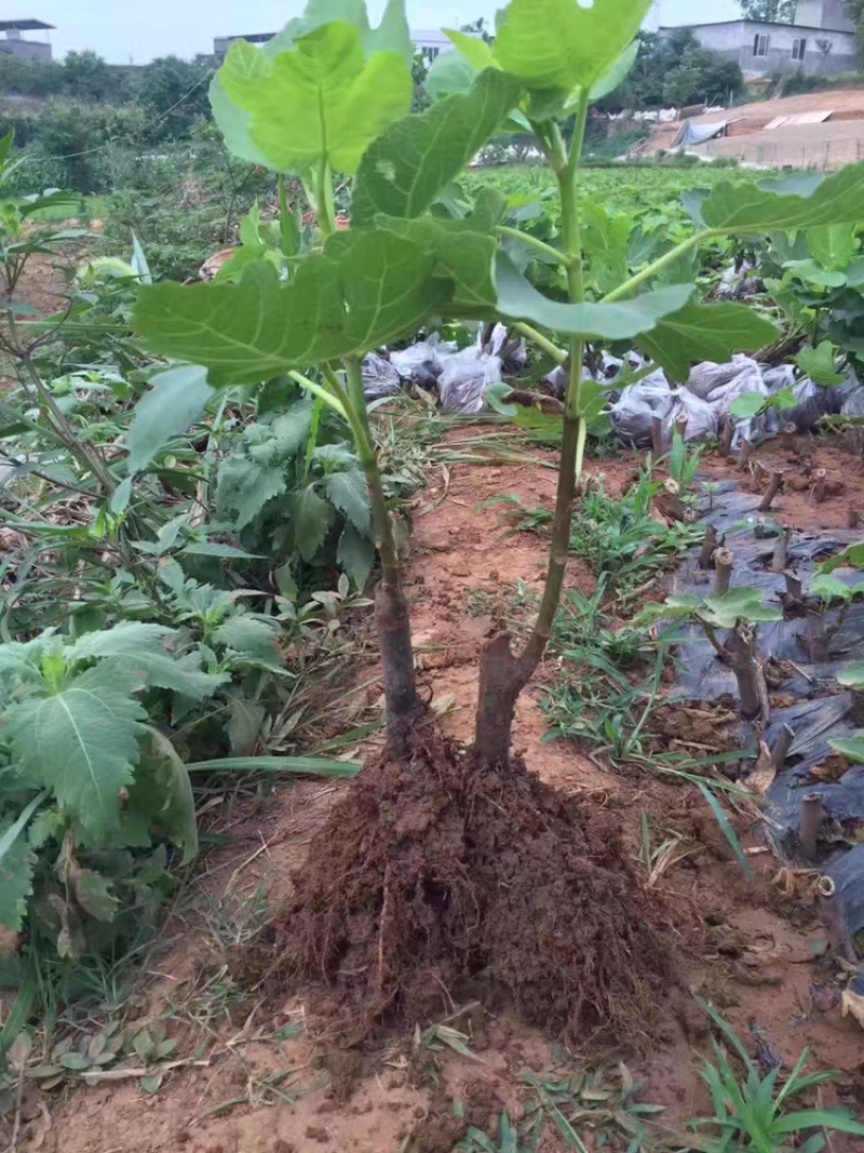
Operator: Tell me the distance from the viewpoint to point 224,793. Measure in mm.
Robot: 1026
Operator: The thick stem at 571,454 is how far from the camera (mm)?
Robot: 740
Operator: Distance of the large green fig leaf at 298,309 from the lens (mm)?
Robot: 631
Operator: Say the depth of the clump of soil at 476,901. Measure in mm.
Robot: 814
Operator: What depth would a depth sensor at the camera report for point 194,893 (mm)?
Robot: 936
